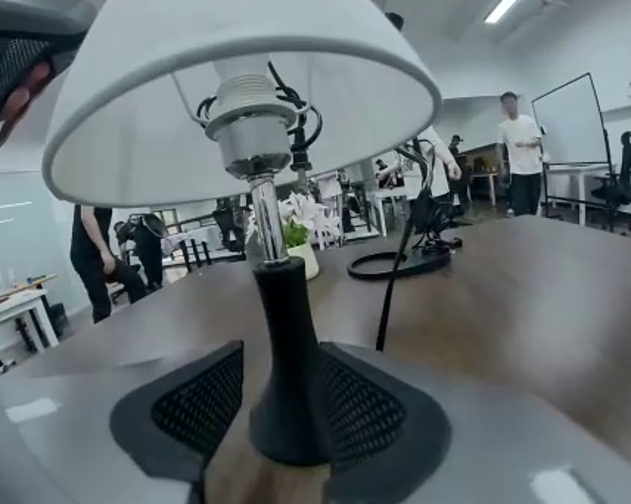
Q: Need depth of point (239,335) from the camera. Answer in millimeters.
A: 302
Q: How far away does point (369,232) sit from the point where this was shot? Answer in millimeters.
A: 3728
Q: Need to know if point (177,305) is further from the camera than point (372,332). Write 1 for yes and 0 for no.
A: 1
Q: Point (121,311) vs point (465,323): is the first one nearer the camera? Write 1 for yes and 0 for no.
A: 0
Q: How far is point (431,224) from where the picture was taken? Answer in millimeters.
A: 416
